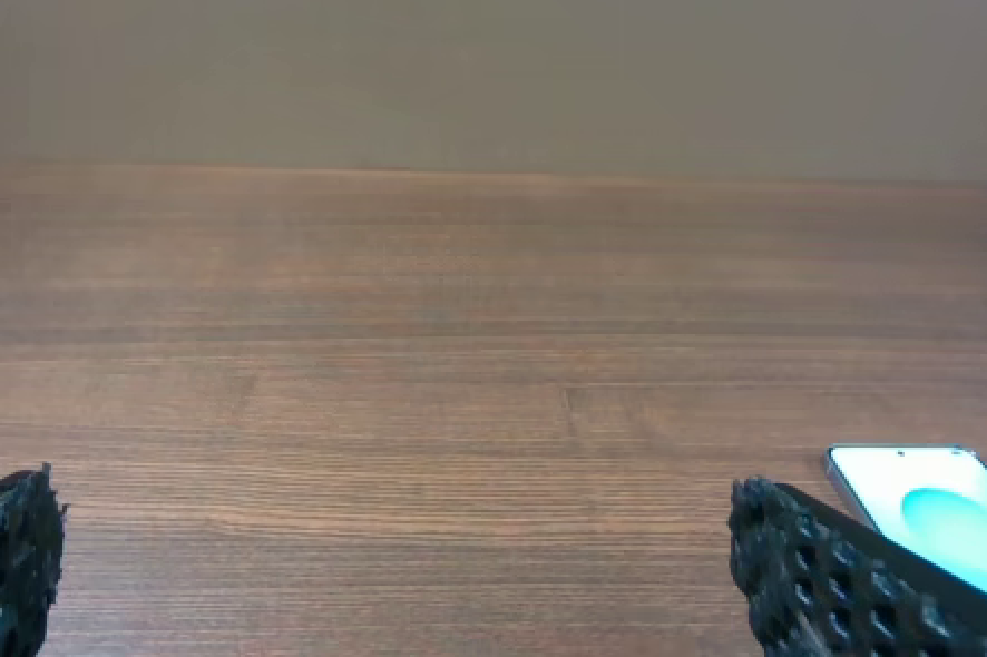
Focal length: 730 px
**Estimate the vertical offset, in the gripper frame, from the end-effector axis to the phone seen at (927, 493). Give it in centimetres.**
The gripper should go 15.8cm down.

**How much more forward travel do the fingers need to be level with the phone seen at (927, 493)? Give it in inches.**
Approx. 6.5in.

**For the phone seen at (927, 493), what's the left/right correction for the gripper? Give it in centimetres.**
It comes to 22.7cm to the right.

